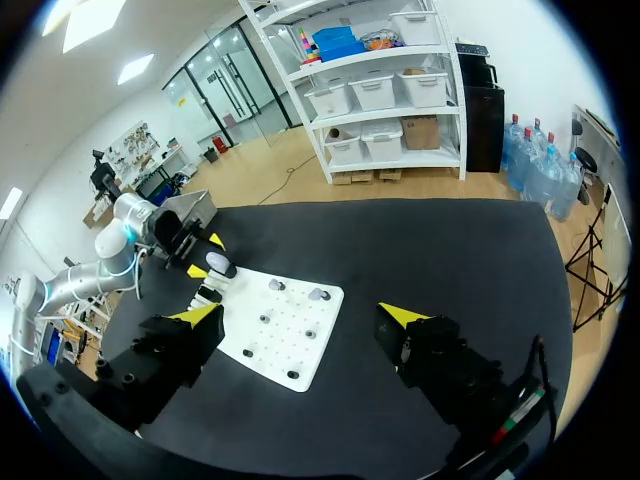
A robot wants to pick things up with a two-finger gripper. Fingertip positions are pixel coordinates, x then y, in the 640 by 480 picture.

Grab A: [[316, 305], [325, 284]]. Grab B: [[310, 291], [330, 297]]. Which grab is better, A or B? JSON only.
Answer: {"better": "A", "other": "slips"}

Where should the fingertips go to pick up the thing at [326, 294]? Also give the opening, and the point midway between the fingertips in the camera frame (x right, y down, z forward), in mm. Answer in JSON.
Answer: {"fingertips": [[315, 305], [323, 284]], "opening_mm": 34, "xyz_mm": [19, 89, 296]}

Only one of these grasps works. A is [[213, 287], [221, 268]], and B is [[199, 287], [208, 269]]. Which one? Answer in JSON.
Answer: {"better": "B", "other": "misses"}

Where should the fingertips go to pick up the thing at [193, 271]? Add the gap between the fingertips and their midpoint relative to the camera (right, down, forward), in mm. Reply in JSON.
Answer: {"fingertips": [[198, 287], [207, 269]], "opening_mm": 43, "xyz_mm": [-215, 94, 395]}

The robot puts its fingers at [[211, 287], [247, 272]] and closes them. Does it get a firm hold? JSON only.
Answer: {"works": false, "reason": "misses"}

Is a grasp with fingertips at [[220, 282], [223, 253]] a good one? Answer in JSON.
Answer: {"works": true}

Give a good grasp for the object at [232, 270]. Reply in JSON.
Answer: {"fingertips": [[217, 277], [227, 256]]}

